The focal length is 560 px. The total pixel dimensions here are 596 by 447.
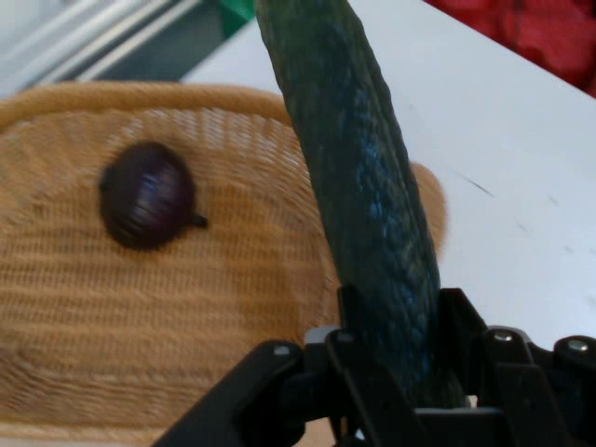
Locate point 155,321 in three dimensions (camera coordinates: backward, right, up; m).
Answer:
(-0.421, -0.106, -0.074)

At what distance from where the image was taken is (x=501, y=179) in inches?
19.76

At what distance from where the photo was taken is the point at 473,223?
479mm

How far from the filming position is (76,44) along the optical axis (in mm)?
623

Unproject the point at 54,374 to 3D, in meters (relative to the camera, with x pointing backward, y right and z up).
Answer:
(-0.401, -0.172, -0.107)

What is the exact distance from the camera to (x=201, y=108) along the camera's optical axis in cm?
46.2

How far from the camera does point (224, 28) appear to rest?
2.547 feet

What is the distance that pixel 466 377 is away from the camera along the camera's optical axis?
0.15 meters

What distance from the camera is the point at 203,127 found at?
47.3cm

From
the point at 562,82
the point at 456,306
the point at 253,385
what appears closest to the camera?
the point at 253,385

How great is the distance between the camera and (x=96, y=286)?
1.424 feet

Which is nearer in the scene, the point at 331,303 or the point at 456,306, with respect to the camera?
the point at 456,306

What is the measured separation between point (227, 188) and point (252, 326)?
12.4 cm

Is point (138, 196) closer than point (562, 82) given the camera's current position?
Yes

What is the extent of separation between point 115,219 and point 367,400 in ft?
1.08

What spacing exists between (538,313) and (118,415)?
0.32 metres

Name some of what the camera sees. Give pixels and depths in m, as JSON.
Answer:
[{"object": "purple onion", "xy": [147, 194], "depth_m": 0.399}]

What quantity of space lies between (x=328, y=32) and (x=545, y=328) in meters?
0.35
